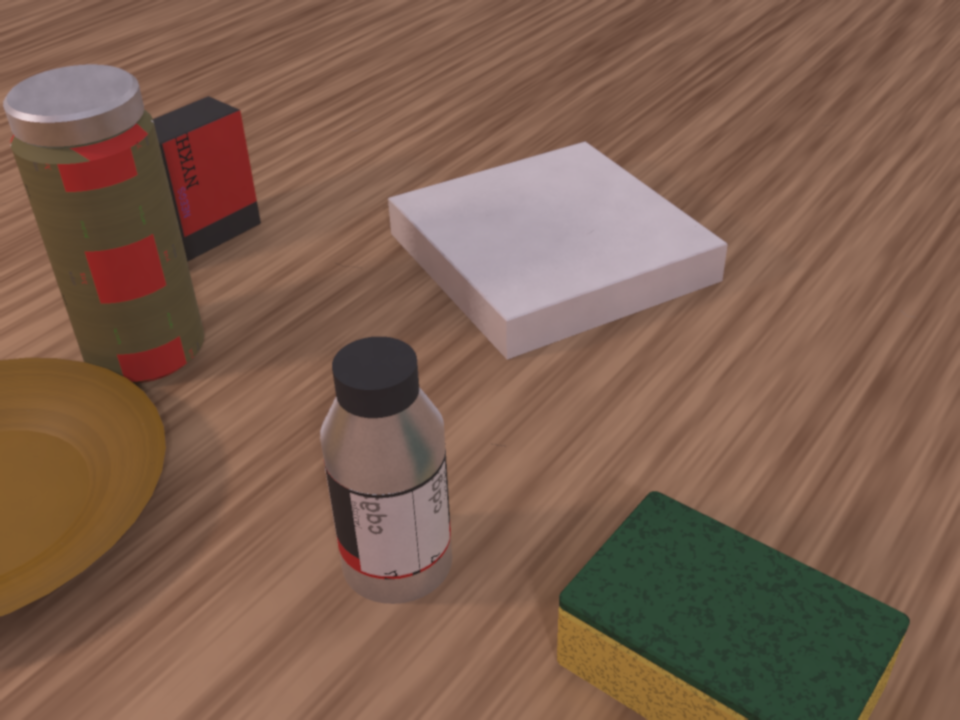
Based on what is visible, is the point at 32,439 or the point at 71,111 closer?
the point at 71,111

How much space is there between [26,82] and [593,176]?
31.6 centimetres

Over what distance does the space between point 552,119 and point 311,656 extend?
0.47 meters

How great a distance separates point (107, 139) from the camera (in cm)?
44.2

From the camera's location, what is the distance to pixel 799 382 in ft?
1.67

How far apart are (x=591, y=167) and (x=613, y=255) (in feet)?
0.32

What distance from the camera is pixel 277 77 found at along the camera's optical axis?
81.2 centimetres

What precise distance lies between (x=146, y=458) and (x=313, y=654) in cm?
12.4

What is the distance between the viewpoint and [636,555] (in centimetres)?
37.5

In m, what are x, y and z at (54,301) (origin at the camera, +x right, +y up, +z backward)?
(-0.239, 0.033, -0.580)

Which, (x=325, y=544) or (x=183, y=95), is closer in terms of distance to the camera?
(x=325, y=544)

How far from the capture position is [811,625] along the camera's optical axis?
350 mm

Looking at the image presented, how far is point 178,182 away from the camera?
579mm

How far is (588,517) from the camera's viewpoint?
17.45 inches

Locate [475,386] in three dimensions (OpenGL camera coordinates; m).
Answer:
(-0.002, -0.013, -0.513)

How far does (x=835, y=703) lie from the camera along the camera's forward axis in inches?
12.85

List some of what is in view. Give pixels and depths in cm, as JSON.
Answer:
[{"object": "box", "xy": [553, 246], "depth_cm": 56.3}, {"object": "jar", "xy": [106, 218], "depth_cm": 45.7}]

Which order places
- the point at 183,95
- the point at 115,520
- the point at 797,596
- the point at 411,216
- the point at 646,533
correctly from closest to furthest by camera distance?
the point at 797,596 < the point at 646,533 < the point at 115,520 < the point at 411,216 < the point at 183,95
